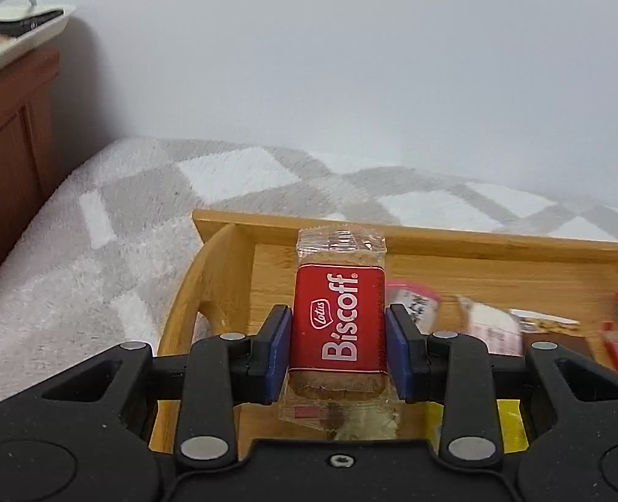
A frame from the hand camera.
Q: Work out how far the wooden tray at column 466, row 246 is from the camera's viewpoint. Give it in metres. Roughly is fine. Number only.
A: 0.31
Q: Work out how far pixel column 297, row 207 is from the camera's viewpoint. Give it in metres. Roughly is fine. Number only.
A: 0.36
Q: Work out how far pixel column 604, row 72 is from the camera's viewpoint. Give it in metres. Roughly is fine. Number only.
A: 0.38
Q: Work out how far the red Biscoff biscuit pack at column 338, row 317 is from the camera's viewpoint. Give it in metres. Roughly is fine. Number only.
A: 0.14
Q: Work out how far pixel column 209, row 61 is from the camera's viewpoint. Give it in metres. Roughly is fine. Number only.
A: 0.41
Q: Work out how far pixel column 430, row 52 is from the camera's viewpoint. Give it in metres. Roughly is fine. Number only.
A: 0.39
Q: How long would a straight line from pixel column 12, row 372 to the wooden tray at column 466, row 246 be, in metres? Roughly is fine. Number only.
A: 0.31
